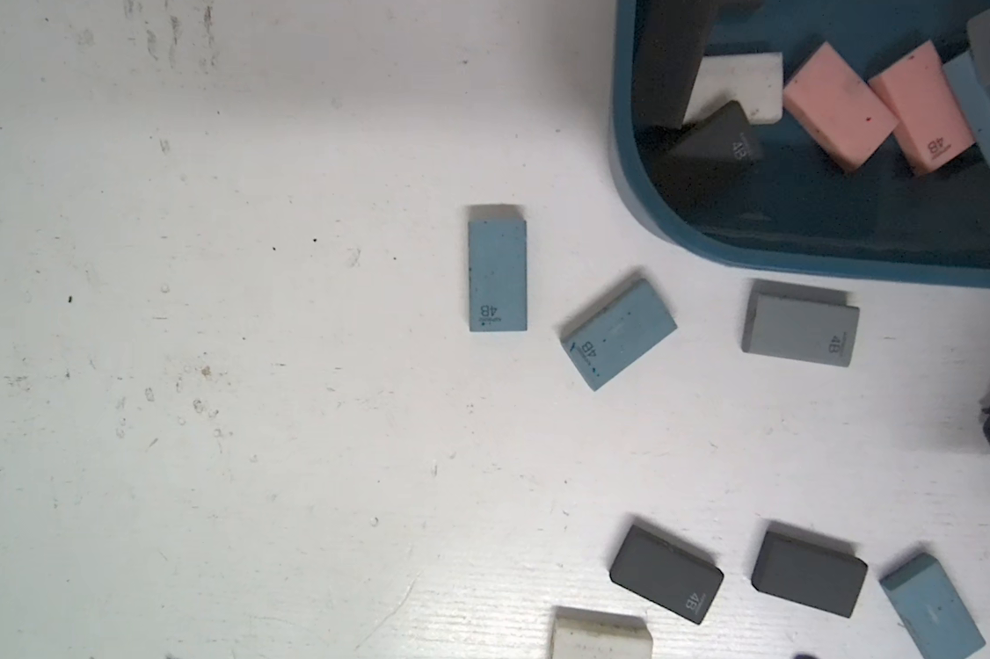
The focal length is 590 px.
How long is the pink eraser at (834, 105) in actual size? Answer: about 4.4 cm
